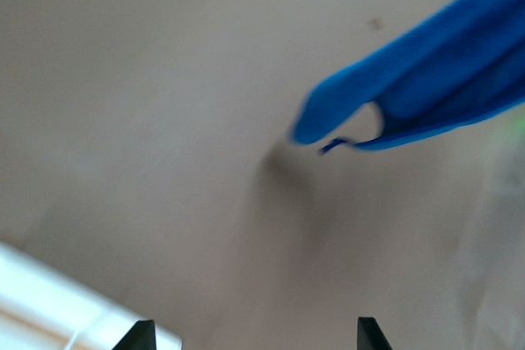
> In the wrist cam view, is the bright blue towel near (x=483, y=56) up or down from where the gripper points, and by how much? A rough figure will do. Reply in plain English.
The gripper-frame vertical offset from the gripper line to the bright blue towel comes out to 181 mm up.
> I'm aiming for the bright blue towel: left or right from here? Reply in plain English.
Measured against the claw, the bright blue towel lies right.
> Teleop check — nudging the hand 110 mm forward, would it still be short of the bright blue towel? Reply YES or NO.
YES
